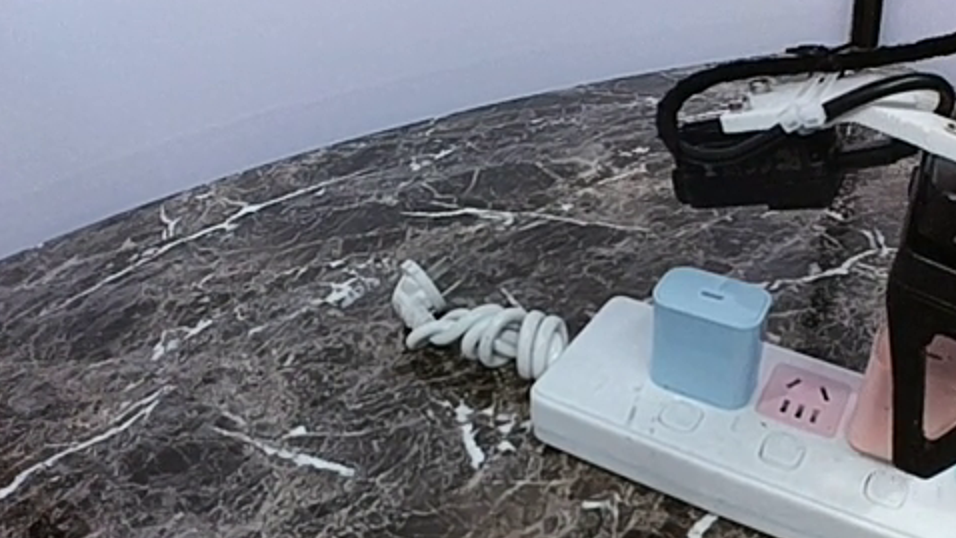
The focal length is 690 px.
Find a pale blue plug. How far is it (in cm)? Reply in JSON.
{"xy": [707, 315], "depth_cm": 24.0}
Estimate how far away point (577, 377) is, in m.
0.28
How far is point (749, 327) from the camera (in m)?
0.23
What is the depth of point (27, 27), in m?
0.42
